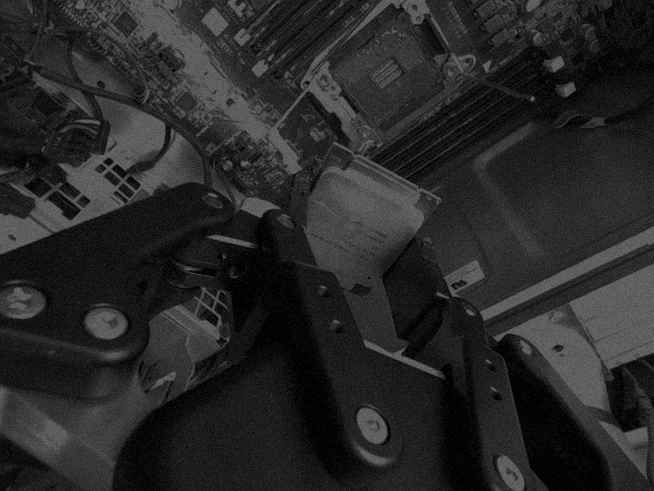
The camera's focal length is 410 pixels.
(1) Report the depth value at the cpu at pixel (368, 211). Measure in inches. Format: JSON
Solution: {"result_in": 5.7}
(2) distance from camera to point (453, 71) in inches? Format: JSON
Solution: {"result_in": 10.5}
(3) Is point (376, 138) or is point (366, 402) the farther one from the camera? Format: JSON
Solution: {"result": "point (376, 138)"}
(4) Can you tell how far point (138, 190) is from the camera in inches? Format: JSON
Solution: {"result_in": 12.8}
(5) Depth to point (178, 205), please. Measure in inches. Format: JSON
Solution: {"result_in": 4.0}
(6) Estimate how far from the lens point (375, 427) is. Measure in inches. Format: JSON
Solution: {"result_in": 2.5}
